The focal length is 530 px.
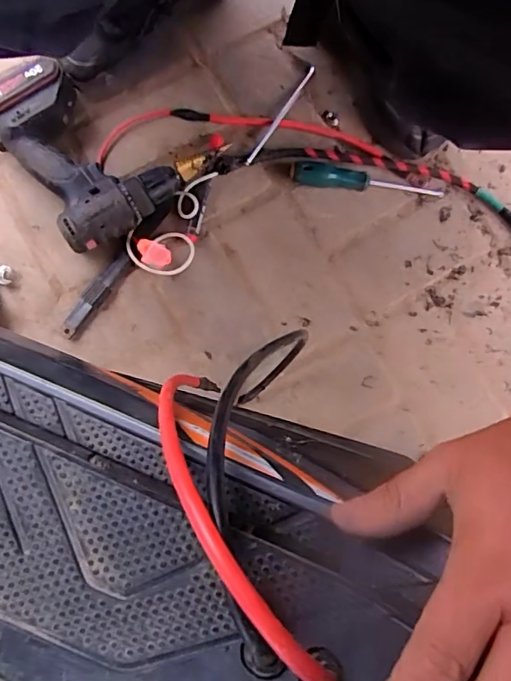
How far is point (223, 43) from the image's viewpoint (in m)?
0.702

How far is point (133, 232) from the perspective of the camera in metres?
0.643

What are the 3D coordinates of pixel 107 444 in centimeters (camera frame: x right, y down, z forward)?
(-7.9, 5.5, 28.1)

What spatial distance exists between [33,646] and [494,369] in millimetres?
575

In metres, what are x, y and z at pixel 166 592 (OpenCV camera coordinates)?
(-0.040, 0.114, 0.240)

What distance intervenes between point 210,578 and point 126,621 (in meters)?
0.043

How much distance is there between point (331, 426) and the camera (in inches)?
24.77

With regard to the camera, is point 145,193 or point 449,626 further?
point 145,193

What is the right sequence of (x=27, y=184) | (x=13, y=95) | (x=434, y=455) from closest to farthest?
(x=434, y=455), (x=13, y=95), (x=27, y=184)

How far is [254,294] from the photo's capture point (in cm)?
64.9

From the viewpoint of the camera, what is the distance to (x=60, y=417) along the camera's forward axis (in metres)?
0.286

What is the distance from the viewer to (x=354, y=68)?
686mm

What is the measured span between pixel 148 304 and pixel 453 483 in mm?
488

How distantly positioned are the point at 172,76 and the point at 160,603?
644 mm

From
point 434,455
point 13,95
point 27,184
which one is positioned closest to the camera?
point 434,455

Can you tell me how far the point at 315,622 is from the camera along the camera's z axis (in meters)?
0.231

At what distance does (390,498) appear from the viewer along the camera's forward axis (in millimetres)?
237

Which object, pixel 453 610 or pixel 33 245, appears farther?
pixel 33 245

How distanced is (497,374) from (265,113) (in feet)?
1.449

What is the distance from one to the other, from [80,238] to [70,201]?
4.9 cm

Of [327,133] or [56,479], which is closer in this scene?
[56,479]

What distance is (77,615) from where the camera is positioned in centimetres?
24.3

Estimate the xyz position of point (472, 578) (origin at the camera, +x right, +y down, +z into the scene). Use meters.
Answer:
(0.079, 0.087, 0.195)
